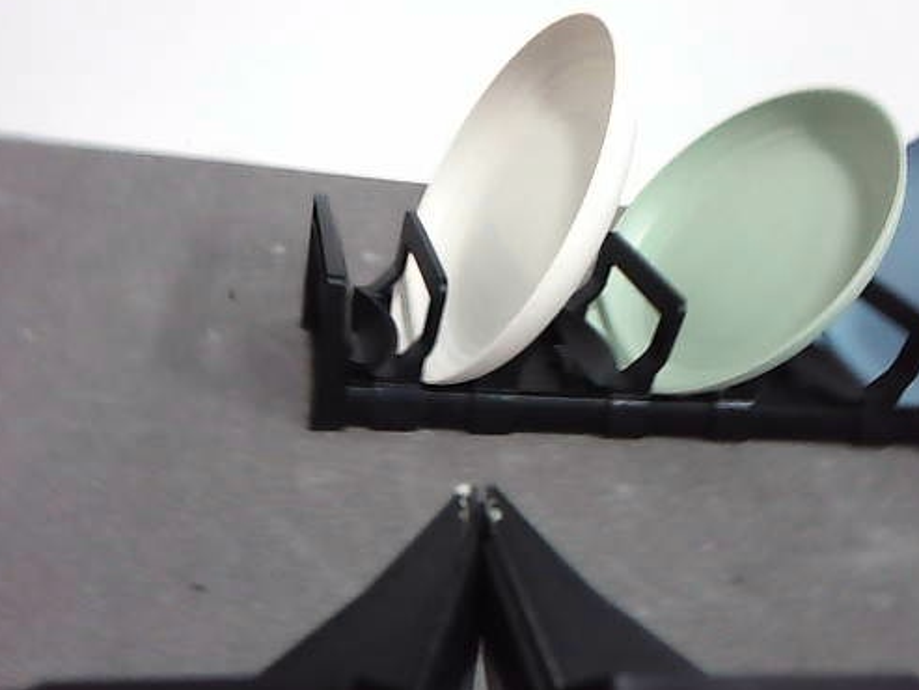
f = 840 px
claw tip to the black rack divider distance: 345 millimeters.
